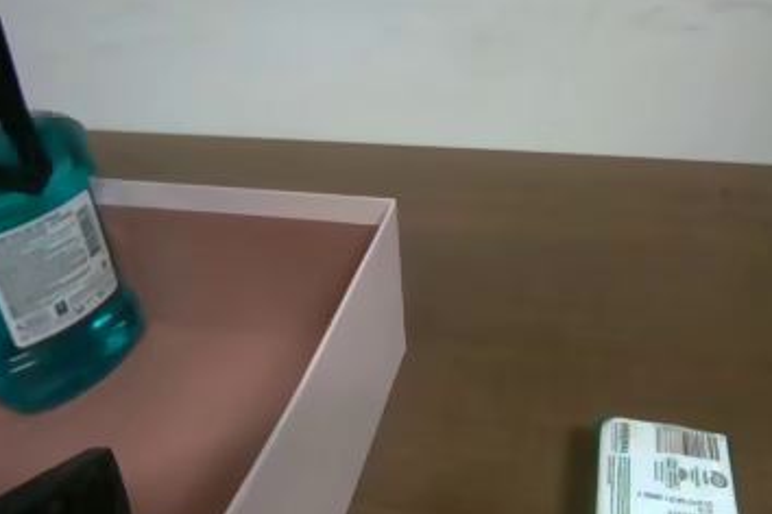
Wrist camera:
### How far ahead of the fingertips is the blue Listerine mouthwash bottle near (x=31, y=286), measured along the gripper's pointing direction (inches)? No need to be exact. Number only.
8

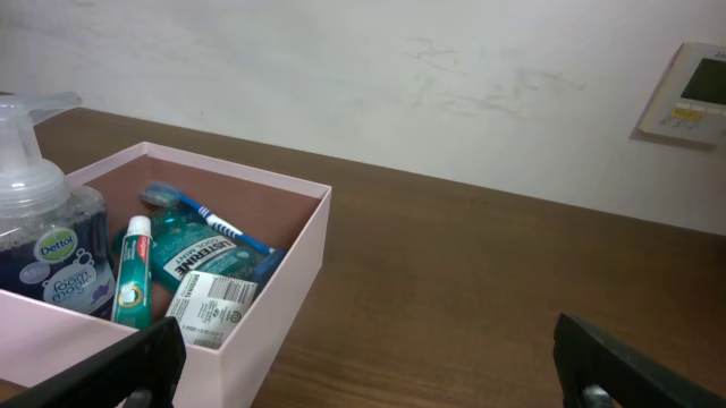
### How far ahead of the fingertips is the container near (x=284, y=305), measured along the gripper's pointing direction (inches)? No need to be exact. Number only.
6

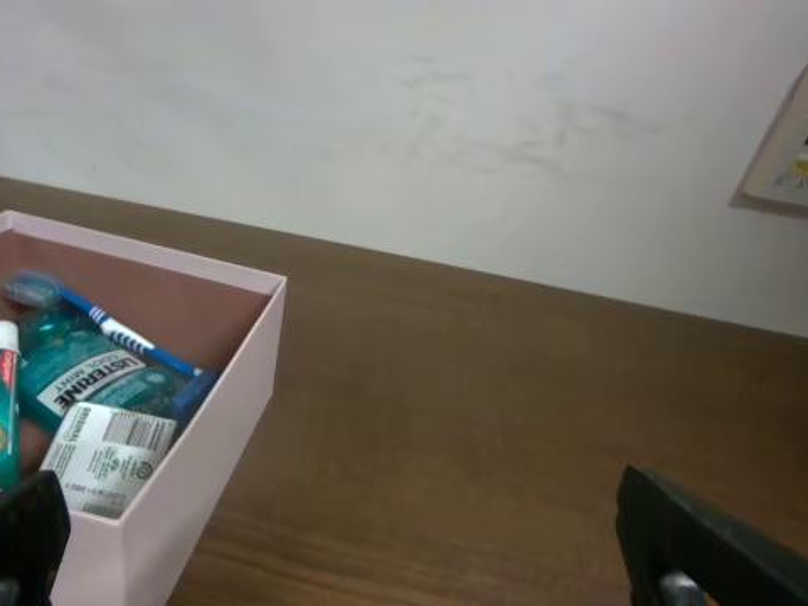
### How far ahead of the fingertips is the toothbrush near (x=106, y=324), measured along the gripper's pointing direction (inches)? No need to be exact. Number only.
10

